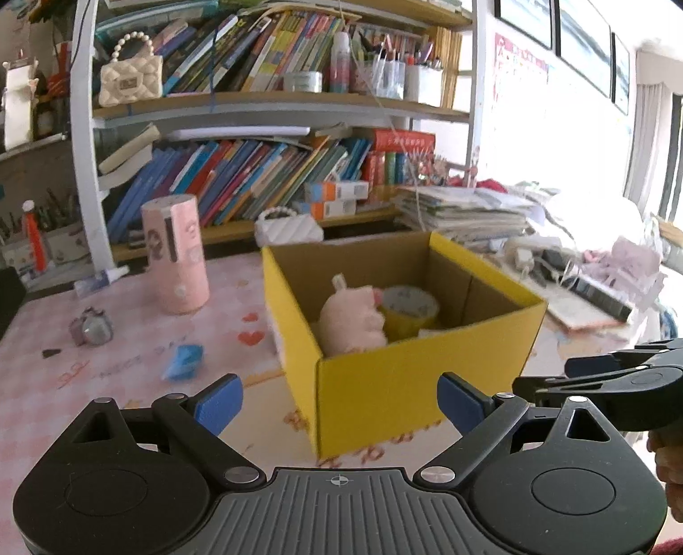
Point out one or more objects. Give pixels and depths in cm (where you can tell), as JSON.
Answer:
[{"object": "pink checked cover", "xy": [49, 390]}, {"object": "pink cylindrical container", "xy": [174, 256], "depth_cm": 41.6}, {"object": "crumpled blue scrap", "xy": [183, 362], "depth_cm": 33.2}]

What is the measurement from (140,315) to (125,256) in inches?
7.86

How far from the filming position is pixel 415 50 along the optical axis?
71.7cm

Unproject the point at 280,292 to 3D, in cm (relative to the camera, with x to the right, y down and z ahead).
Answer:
(-5.8, 1.4, 31.4)

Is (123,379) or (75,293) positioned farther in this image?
(75,293)

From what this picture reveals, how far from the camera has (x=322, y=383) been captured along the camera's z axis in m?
0.215

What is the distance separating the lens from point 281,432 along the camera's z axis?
28.5cm

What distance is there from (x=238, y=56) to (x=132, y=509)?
0.760 m

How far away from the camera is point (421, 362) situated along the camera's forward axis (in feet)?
0.796

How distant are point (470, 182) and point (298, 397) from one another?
2.690 feet

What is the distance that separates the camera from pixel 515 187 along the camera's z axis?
1.282 metres

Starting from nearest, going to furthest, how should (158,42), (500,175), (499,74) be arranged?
(158,42), (499,74), (500,175)

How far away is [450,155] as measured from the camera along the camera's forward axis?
1110mm

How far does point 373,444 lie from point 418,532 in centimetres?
25.8

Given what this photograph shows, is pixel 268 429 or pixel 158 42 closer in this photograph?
pixel 268 429

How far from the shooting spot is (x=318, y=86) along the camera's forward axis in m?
0.619

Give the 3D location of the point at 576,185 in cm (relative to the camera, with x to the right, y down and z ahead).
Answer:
(155.0, -63.5, 175.4)

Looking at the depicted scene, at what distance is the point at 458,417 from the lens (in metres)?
0.110
